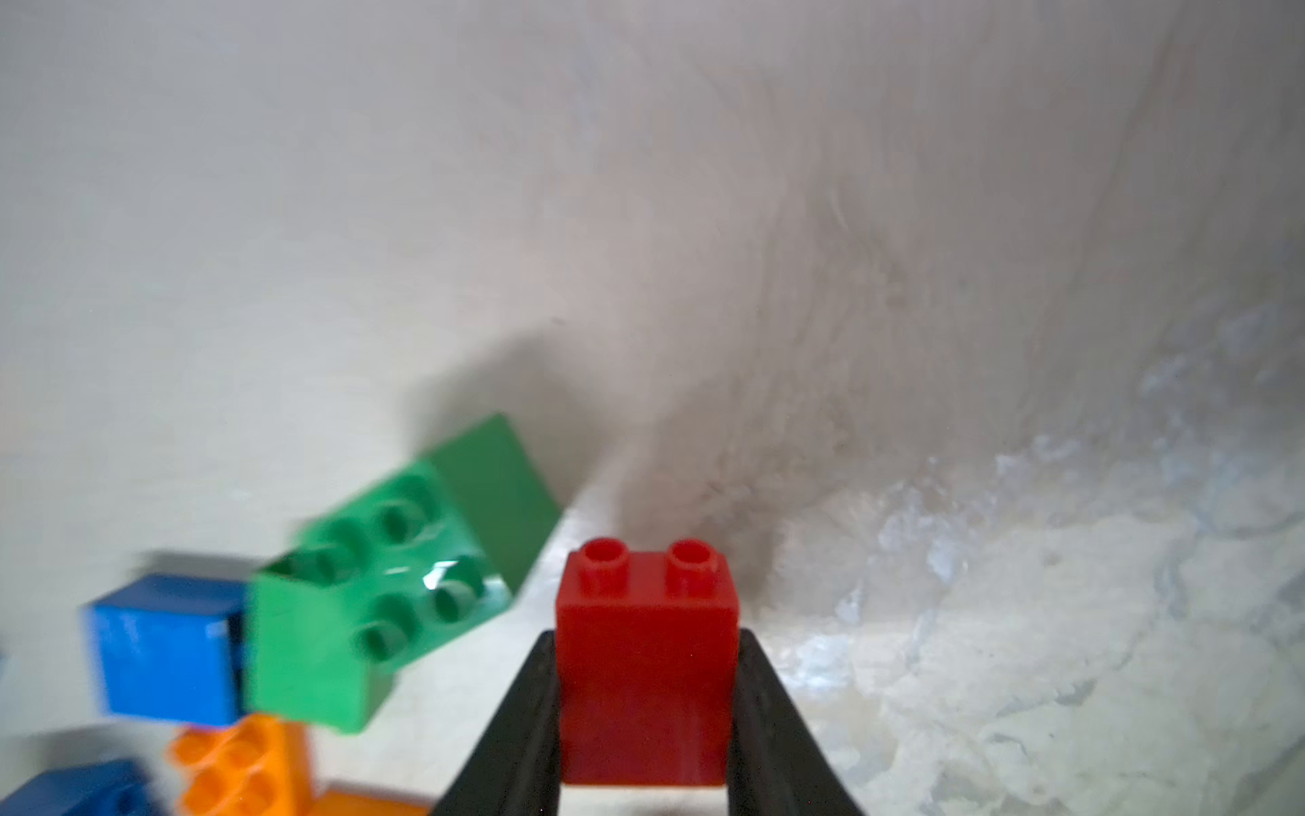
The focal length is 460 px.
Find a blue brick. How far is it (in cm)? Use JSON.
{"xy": [170, 624], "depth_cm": 12.0}
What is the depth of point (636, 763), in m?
0.083
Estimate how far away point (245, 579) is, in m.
0.136
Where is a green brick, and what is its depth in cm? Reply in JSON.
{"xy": [405, 568], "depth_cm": 9.0}
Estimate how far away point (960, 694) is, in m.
0.125
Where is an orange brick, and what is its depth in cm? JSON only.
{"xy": [247, 763], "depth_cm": 13.2}
